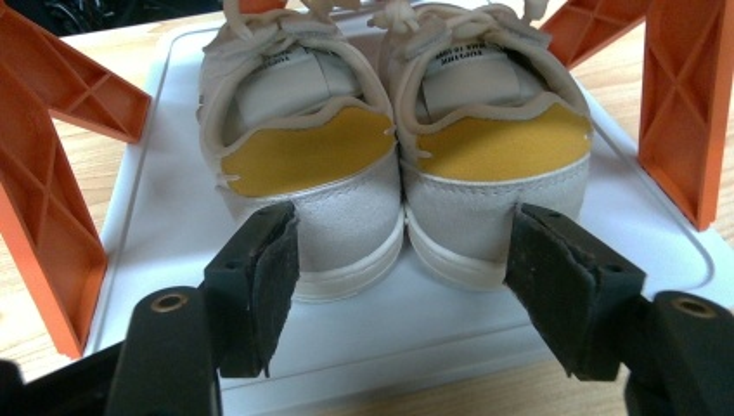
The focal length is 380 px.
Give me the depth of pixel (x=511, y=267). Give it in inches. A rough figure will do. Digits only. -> 4
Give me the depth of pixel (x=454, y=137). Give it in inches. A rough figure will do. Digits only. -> 3
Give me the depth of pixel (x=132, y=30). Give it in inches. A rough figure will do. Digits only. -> 11
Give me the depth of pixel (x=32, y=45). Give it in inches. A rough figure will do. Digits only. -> 6
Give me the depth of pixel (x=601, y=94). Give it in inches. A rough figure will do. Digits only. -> 8
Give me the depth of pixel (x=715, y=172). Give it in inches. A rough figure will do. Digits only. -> 5
